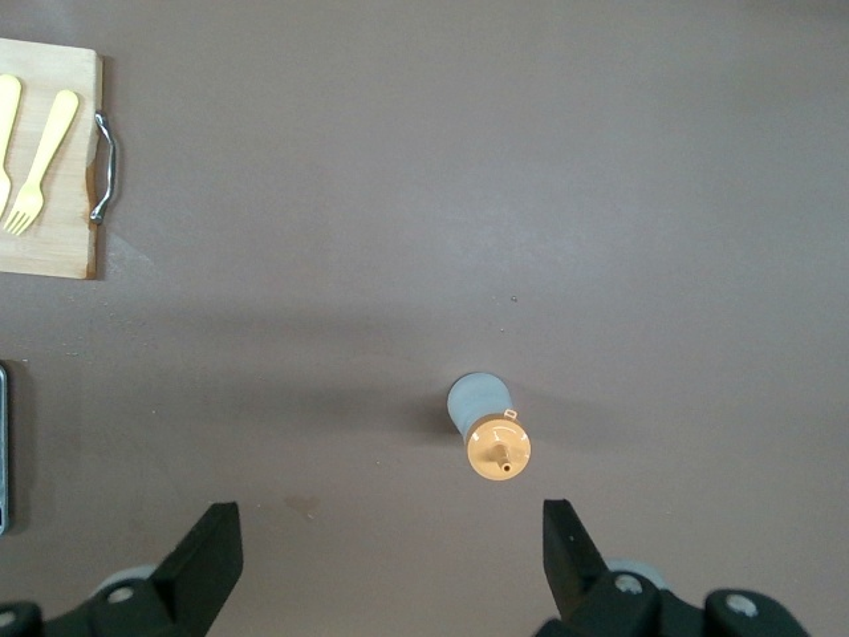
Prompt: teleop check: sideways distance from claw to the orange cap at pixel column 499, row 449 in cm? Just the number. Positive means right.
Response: +7.3

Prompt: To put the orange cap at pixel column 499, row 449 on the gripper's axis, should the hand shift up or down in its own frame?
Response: down

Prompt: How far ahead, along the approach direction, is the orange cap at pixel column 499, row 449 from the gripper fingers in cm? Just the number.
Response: 25.4

